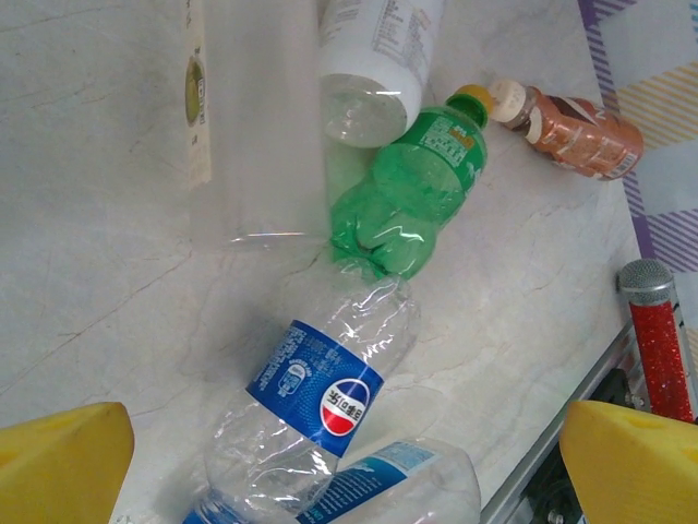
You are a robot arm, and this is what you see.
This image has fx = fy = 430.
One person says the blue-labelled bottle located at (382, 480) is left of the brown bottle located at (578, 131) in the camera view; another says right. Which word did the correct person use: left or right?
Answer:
Left
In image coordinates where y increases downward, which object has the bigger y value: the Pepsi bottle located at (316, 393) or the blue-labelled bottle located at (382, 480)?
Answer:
The blue-labelled bottle
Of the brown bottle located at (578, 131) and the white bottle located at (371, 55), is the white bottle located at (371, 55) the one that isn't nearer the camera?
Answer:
No
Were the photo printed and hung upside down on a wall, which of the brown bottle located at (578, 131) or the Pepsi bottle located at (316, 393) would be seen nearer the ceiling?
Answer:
The Pepsi bottle
